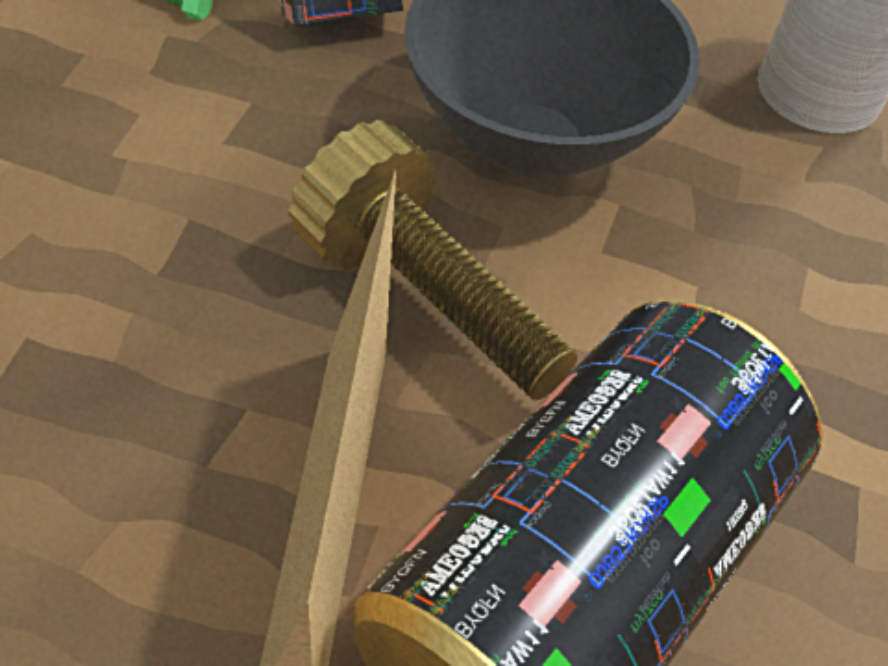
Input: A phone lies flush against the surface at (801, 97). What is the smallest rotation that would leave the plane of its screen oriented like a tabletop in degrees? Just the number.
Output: 90
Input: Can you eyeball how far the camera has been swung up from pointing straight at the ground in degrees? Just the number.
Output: 36
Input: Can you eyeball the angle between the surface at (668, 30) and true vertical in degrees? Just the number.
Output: 16
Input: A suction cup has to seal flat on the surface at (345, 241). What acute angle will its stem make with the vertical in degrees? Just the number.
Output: 90
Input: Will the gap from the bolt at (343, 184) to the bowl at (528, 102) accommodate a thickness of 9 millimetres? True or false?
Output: true
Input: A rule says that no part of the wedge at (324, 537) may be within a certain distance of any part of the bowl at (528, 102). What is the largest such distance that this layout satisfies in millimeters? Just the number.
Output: 64
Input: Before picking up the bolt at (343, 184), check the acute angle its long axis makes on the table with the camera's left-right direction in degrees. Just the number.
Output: 49
